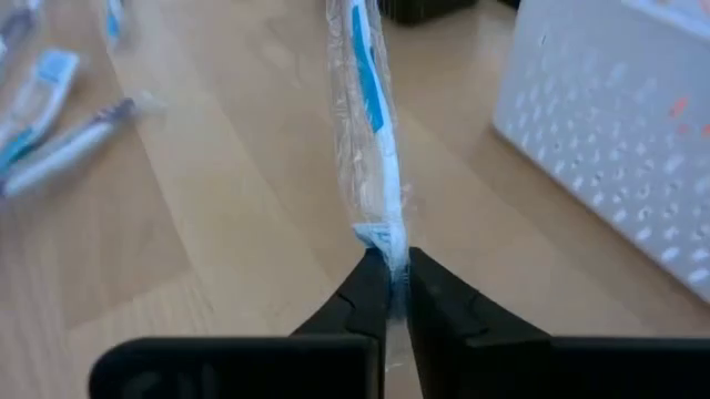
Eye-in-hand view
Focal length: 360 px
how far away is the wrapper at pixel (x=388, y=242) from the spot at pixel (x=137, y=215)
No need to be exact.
approx. 13 centimetres
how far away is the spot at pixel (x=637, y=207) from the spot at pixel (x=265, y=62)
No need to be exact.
approx. 23 centimetres
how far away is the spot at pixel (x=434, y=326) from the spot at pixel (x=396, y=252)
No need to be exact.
approx. 3 centimetres
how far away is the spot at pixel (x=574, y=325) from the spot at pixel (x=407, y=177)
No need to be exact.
approx. 9 centimetres
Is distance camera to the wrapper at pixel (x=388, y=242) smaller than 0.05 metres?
no
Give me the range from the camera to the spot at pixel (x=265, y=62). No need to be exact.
approx. 25 centimetres
